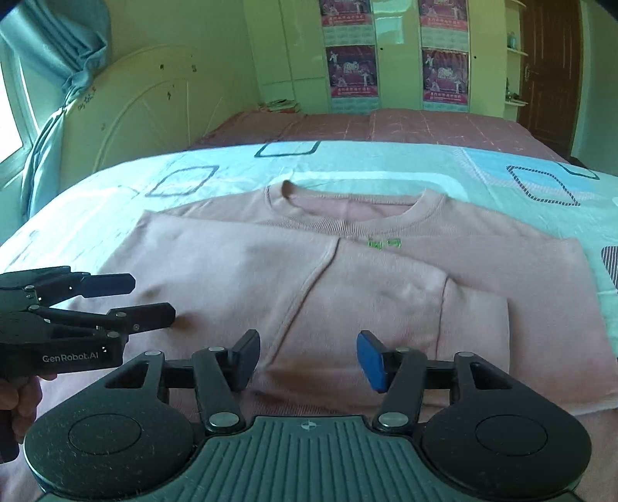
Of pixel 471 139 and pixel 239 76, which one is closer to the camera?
pixel 471 139

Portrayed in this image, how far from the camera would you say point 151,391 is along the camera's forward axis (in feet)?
0.202

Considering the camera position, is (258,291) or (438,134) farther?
(438,134)

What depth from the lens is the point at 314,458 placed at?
0.046 metres

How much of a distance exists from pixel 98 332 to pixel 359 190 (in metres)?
0.297

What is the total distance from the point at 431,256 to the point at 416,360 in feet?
0.540

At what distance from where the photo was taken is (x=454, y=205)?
28.0 cm

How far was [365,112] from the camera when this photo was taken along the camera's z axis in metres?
2.080

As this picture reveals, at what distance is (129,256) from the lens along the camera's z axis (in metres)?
0.283

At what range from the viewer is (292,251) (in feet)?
0.826

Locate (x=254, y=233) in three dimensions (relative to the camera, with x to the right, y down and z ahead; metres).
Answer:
(-0.055, -0.034, 0.280)

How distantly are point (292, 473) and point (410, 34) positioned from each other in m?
2.448

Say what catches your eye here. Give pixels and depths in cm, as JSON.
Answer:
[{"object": "bed", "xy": [116, 201], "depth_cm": 41.3}, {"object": "pale blue sheet", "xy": [386, 166], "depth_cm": 37.1}, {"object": "pink sweatshirt", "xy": [386, 294], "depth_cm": 20.7}]

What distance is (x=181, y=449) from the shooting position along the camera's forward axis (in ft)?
0.145

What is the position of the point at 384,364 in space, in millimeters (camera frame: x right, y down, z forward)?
(26, 34, 95)

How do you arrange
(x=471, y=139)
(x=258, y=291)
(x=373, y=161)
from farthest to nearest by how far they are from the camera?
(x=471, y=139), (x=373, y=161), (x=258, y=291)

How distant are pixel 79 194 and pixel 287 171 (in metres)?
0.495

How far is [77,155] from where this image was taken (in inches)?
28.23
